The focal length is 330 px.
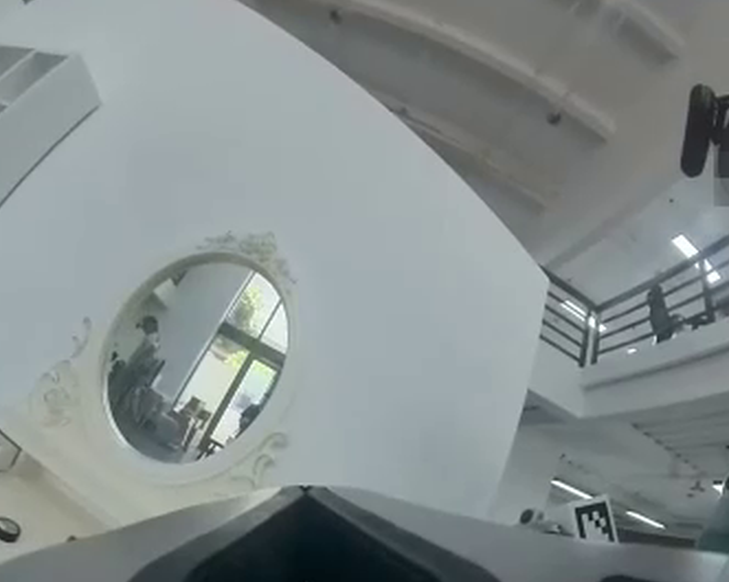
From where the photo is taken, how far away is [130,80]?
3.464 feet

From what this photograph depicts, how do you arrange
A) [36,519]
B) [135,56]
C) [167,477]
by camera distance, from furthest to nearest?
[135,56]
[167,477]
[36,519]

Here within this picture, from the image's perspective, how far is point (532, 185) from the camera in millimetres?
4570

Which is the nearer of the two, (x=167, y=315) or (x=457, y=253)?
(x=167, y=315)

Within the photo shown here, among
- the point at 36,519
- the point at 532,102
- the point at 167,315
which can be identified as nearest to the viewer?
the point at 36,519

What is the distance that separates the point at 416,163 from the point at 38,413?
1.36 meters

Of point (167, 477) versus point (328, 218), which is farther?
point (328, 218)

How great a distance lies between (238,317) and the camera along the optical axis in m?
0.80

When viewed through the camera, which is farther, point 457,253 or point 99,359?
point 457,253

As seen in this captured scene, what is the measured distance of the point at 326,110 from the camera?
46.12 inches

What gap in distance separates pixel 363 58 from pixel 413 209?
4222mm

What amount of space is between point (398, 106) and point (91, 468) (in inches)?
196.94

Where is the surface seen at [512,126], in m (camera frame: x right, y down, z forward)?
(2.046, -2.247, 4.235)

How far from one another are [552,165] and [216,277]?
5049mm

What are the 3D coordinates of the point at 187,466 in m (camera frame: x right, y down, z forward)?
(-0.384, 0.388, 0.603)

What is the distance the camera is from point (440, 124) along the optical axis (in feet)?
14.70

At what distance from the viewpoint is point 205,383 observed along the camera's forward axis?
0.71 metres

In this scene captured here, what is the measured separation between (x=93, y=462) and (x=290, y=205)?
0.85 meters

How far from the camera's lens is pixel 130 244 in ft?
2.54

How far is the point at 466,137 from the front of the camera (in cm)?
452.6

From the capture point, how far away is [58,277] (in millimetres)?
682

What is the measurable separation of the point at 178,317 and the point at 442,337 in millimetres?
696

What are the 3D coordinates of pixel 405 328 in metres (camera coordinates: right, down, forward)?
(0.108, 0.097, 0.868)
